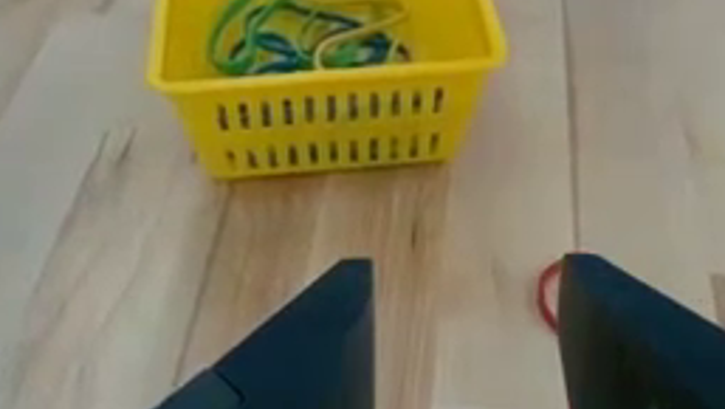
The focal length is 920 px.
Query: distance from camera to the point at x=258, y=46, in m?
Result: 0.374 m
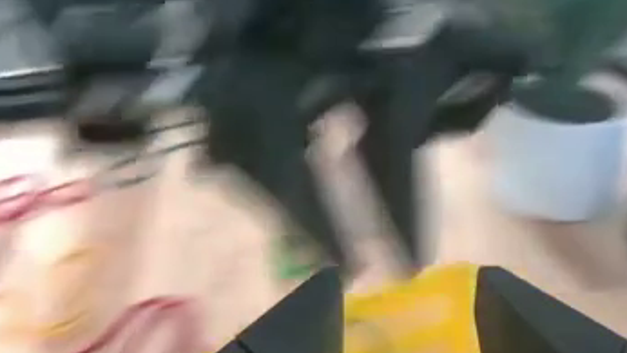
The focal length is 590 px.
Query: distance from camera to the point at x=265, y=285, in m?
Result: 0.366 m
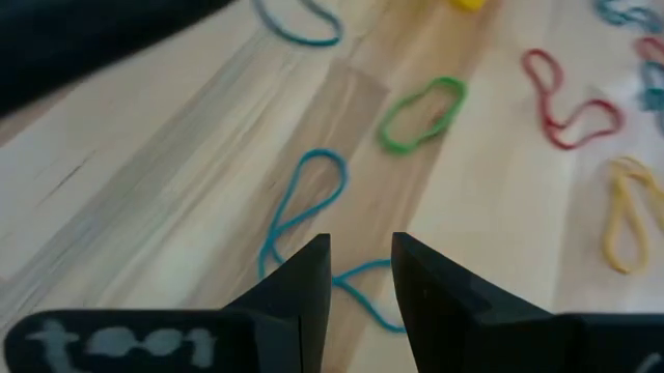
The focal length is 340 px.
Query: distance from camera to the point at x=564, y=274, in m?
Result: 0.188 m
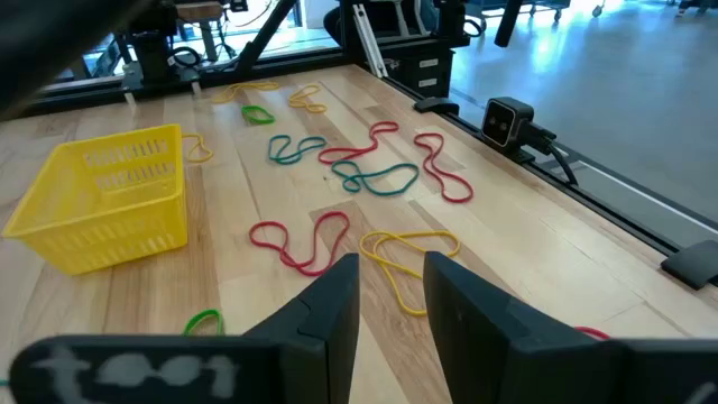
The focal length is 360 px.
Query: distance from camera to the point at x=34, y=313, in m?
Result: 0.257 m
